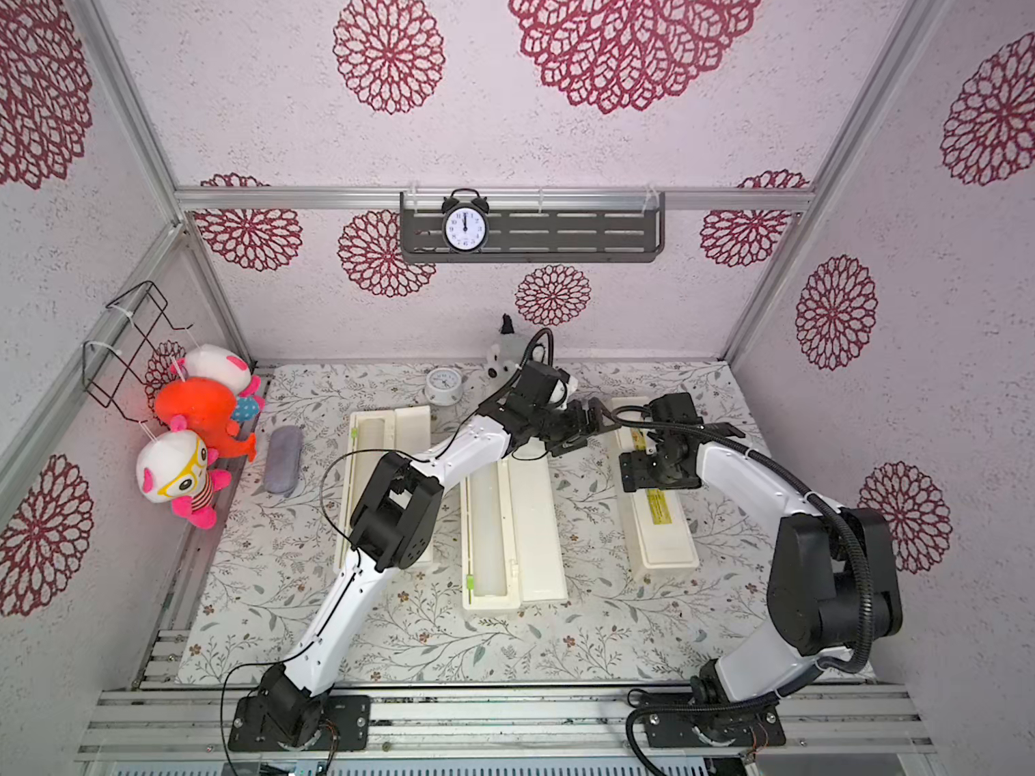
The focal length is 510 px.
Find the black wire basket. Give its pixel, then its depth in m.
(117, 355), 0.765 m
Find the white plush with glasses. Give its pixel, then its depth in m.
(172, 467), 0.813 m
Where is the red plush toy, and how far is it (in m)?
(204, 405), 0.888 m
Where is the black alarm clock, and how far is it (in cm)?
(466, 222), 91.5 cm
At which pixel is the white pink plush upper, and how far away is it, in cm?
(205, 360), 95.9 cm
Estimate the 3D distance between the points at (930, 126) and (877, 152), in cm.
11.0
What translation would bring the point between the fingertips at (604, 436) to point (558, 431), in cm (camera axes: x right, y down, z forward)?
-10.0, -1.2, -7.1
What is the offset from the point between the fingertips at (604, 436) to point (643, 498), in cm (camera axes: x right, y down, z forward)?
4.8, 10.5, -6.8
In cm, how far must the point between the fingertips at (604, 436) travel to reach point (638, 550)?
21.4
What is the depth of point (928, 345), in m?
0.75
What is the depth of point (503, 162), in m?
0.92
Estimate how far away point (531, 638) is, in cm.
83.8
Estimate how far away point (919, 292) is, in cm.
76.5
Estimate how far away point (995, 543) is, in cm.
65.9
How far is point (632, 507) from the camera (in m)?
0.89
